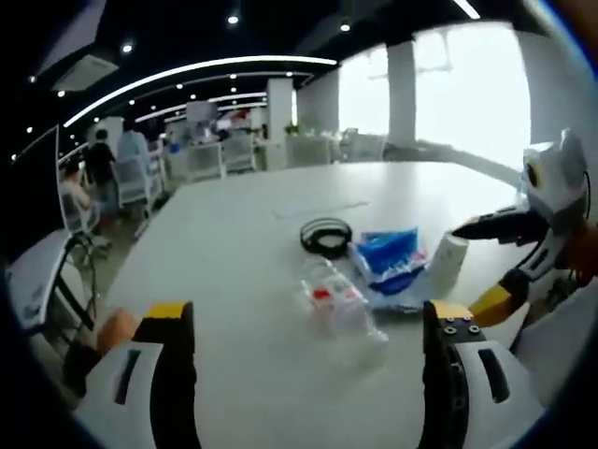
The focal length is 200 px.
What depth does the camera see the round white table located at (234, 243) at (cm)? ~42.9 cm.
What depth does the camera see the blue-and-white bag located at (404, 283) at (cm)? ~28.2 cm.
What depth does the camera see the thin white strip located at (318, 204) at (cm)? ~62.3 cm.
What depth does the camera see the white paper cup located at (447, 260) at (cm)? ~26.9 cm.
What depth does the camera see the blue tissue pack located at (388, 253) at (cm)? ~31.7 cm.
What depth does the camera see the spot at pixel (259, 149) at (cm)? ~304.7 cm.
